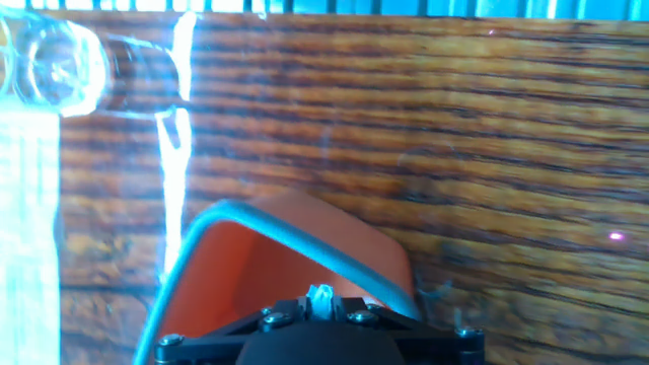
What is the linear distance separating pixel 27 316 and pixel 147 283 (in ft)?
0.503

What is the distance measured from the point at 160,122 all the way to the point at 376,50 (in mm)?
222

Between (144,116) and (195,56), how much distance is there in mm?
79

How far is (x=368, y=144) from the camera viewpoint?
40.7 centimetres

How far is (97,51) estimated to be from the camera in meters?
0.469

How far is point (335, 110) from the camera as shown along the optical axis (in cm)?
41.3

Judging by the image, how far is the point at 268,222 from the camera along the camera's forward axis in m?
0.270

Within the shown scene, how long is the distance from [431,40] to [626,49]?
149mm

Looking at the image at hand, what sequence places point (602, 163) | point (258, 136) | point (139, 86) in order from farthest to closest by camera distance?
point (139, 86) → point (258, 136) → point (602, 163)

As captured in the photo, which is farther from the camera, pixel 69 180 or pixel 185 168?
pixel 69 180

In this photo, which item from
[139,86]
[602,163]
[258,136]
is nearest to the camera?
[602,163]

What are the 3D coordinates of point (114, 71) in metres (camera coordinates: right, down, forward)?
(-0.216, -0.108, 0.465)

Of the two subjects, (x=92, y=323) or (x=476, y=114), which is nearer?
(x=476, y=114)

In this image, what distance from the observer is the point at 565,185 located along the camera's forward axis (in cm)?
37.1

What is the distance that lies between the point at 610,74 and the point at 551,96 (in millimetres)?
46

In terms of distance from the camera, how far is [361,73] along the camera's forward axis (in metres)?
0.407

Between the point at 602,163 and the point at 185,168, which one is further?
the point at 185,168

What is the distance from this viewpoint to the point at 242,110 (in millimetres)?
434

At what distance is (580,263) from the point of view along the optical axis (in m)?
0.369

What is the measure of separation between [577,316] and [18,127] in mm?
572

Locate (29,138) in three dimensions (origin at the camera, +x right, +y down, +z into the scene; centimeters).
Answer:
(-31.7, -4.2, 49.0)

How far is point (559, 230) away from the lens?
37.2 cm

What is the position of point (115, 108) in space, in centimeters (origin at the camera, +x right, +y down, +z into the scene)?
(-21.5, -7.0, 46.6)
